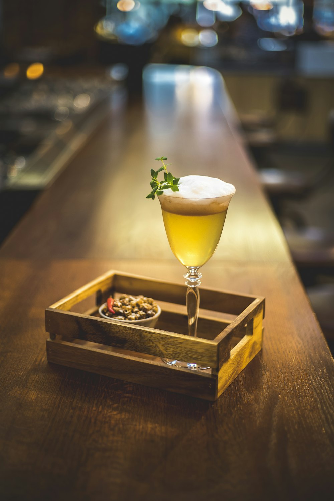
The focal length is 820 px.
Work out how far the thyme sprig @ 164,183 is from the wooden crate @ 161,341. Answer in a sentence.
Taking depth into account, the thyme sprig @ 164,183 and the wooden crate @ 161,341 are 18.8 cm apart.
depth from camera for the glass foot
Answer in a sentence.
The camera is separated from the glass foot by 98.6 cm.
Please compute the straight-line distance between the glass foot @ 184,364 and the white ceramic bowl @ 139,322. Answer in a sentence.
The distance separating the glass foot @ 184,364 and the white ceramic bowl @ 139,322 is roughly 7.7 cm.
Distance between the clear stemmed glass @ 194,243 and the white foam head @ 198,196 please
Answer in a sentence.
The actual distance between the clear stemmed glass @ 194,243 and the white foam head @ 198,196 is close to 6.8 cm.
